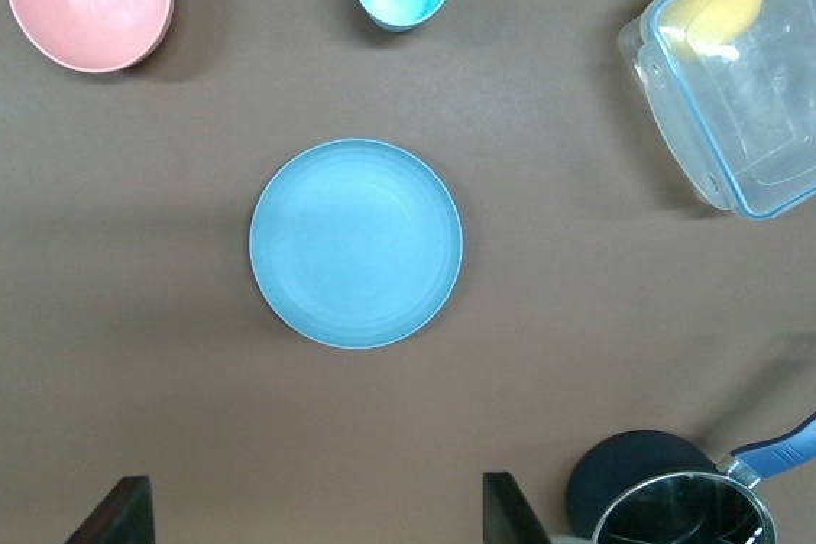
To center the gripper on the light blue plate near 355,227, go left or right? Right
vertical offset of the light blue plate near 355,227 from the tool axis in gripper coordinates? Up 6.3 cm
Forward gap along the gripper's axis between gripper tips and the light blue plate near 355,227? 38.3 cm
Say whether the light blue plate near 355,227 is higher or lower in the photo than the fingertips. Higher
